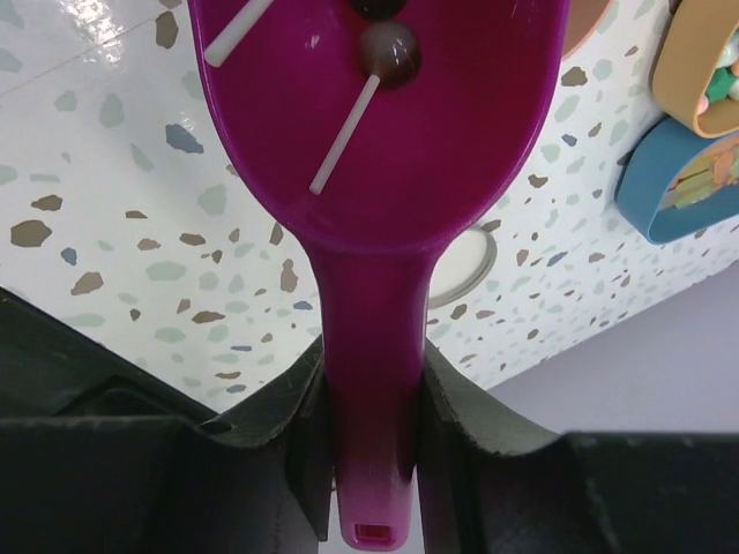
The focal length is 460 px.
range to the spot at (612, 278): 48 centimeters
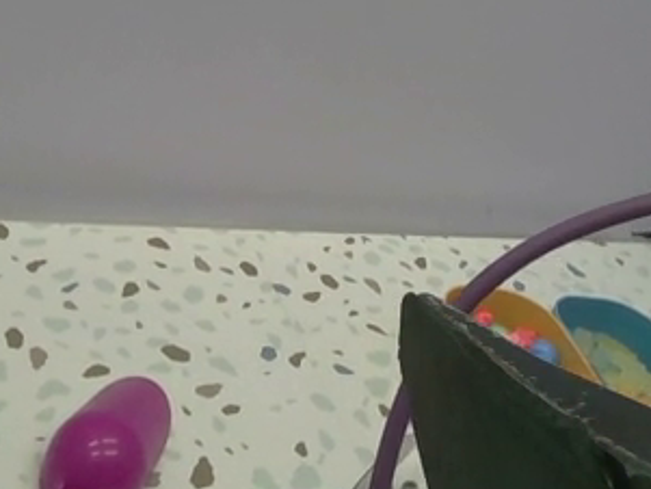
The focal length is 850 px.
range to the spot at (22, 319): 57 centimeters
